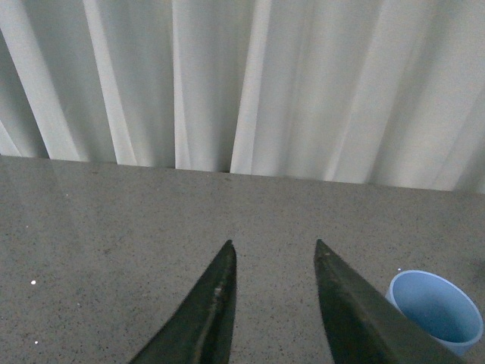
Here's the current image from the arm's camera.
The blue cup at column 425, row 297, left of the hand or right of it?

Right.

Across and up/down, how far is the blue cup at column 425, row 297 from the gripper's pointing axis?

Right 184 millimeters, down 189 millimeters.

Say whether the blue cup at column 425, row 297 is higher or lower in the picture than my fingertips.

Lower.

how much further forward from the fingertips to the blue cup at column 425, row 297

137 millimeters.

